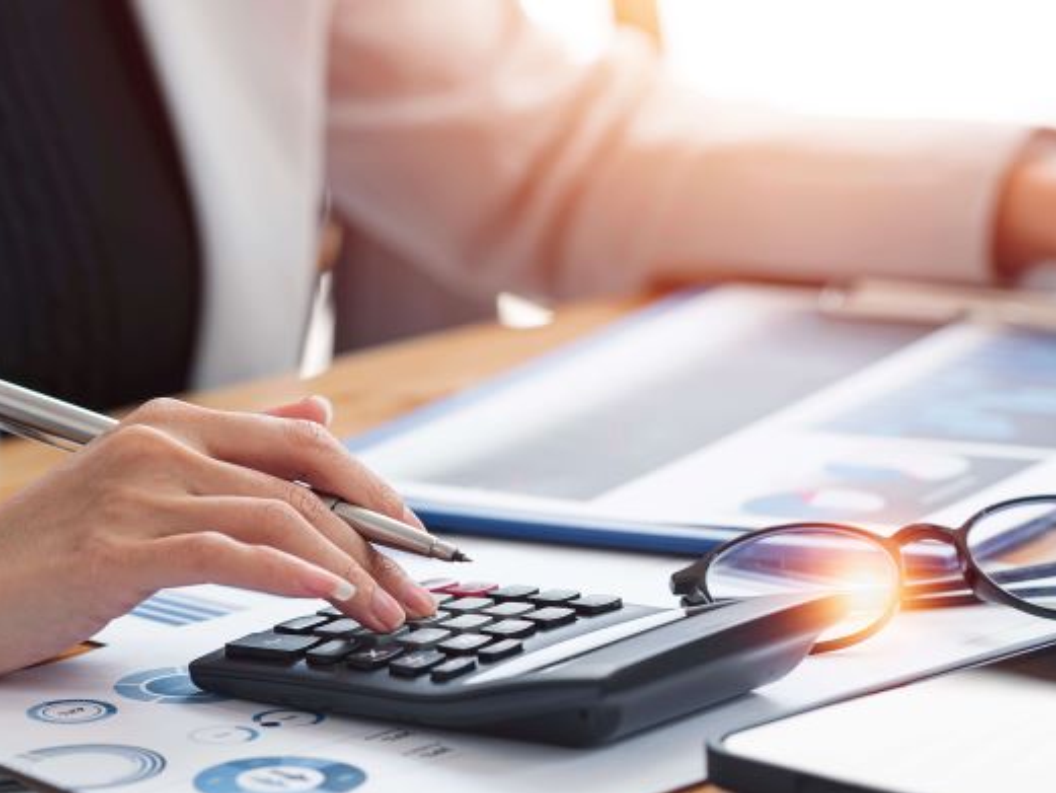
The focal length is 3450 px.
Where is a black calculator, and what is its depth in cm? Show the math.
Position in the image: (525, 660)
Edges: (191, 672), (842, 611)
Apparent span = √((842 - 191)² + (672 - 611)²) = 654 px
Real span ≈ 14.9 cm
Depth = focal length × real span / apparent span = 3450 × 14.9 / 654 = 78.6 cm
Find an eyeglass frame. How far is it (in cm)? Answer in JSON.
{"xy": [965, 564], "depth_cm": 87.3}
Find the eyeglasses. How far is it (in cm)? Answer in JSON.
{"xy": [957, 564], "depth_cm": 88.7}
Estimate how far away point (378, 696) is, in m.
0.782
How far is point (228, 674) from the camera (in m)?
0.806
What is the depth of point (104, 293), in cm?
134.5
